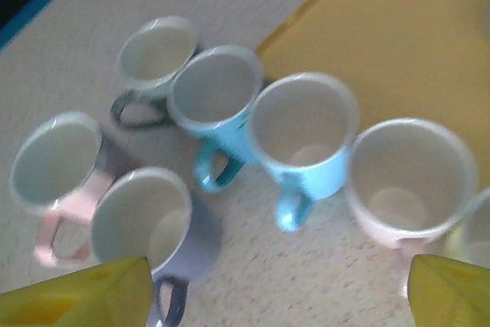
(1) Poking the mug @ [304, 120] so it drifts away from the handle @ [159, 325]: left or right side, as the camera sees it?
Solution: left
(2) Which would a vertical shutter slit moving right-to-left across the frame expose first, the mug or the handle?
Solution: the mug
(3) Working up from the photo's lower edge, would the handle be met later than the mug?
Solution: no
